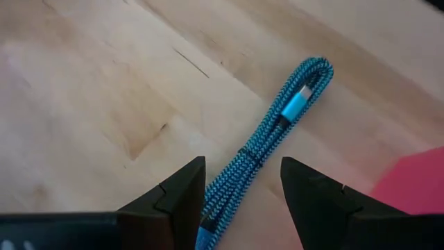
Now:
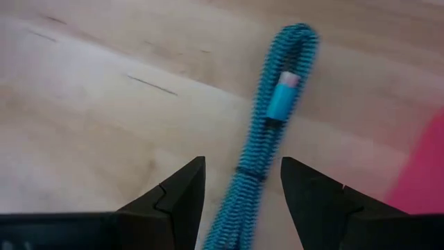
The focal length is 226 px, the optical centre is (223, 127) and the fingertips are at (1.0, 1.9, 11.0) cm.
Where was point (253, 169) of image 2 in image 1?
[255, 153]
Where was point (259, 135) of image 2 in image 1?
[269, 127]
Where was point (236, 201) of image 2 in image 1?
[231, 176]
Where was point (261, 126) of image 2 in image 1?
[273, 121]
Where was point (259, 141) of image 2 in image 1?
[268, 132]
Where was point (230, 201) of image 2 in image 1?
[226, 175]
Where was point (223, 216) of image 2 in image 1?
[215, 186]
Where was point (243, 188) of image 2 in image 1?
[241, 167]
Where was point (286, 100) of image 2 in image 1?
[298, 108]
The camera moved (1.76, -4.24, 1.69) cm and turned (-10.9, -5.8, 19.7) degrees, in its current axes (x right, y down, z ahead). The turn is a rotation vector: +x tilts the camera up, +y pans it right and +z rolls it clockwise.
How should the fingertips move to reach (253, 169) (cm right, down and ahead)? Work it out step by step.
In image 1: (255, 153)
Lens distortion: small
Without the rotation = (255, 153) rotated by (10.9, 5.8, -19.7) degrees = (278, 94)
Shift in y = 94 - 169 = -75 px
Pixels from centre = 94 - 127 = -33 px
Depth = (focal length · move down - pixels from centre · move ahead) / shift = (226 · (-4.24) - (-33) · 1.69) / (-75) = (-958.24 - (-55.77)) / (-75) = -902.47 / (-75) = 12.0 cm
Right of the camera = (x - centre x) · depth / focal length = (253 - 223) · 12.0 / 226 = 1.6 cm
Down from the camera = (y - centre y) · depth / focal length = (169 - 127) · 12.0 / 226 = 2.2 cm
From the fingertips = (right, down, depth) - fingertips = (1.6, 2.2, 12.0) - (1.0, 1.9, 11.0) = (0.6, 0.3, 1.0) cm
Between the fingers? maybe
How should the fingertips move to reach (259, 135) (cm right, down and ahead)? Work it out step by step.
In image 1: (269, 127)
Lens distortion: small
Without the rotation = (269, 127) rotated by (10.9, 5.8, -19.7) degrees = (284, 63)
Shift in y = 63 - 135 = -72 px
Pixels from centre = 63 - 127 = -64 px
Depth = (focal length · move down - pixels from centre · move ahead) / shift = (226 · (-4.24) - (-64) · 1.69) / (-72) = (-958.24 - (-108.16)) / (-72) = -850.08 / (-72) = 11.8 cm
Right of the camera = (x - centre x) · depth / focal length = (259 - 223) · 11.8 / 226 = 1.9 cm
Down from the camera = (y - centre y) · depth / focal length = (135 - 127) · 11.8 / 226 = 0.4 cm
From the fingertips = (right, down, depth) - fingertips = (1.9, 0.4, 11.8) - (1.0, 1.9, 11.0) = (0.9, -1.5, 0.8) cm
Between the fingers? maybe
